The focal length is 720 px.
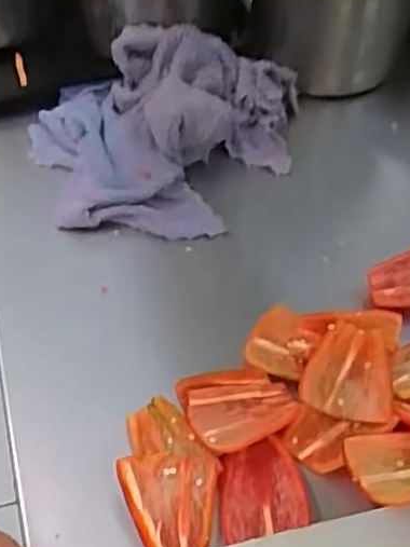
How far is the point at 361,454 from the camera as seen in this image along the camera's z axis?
44.1 centimetres

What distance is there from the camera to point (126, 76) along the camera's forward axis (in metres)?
0.702

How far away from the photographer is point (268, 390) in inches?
18.93

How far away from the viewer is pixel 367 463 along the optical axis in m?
0.439

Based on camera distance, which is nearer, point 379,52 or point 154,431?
point 154,431

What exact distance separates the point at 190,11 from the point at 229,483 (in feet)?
1.559

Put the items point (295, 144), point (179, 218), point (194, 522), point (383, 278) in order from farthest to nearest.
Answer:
1. point (295, 144)
2. point (179, 218)
3. point (383, 278)
4. point (194, 522)

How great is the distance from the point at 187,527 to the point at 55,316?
1.015 feet

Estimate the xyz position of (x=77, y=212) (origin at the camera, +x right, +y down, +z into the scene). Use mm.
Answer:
(-107, -50, 604)

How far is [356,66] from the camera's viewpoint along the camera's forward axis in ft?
2.246

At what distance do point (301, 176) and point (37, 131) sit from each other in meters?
0.250

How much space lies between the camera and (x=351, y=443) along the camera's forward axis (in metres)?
0.441

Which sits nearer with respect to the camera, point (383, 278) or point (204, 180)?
point (383, 278)

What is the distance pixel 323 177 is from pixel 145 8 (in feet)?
0.779

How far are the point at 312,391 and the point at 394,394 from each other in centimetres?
5.2

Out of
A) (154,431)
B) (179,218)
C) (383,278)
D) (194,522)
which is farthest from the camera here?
(179,218)

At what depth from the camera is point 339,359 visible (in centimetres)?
48.8

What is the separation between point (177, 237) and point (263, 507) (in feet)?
0.821

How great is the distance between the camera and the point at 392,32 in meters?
0.678

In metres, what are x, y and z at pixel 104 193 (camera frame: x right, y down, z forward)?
(-0.085, -0.065, 0.611)

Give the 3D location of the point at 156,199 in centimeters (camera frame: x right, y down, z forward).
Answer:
(-4.1, -6.1, 61.7)

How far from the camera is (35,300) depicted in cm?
68.2

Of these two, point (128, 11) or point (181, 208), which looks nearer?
point (181, 208)
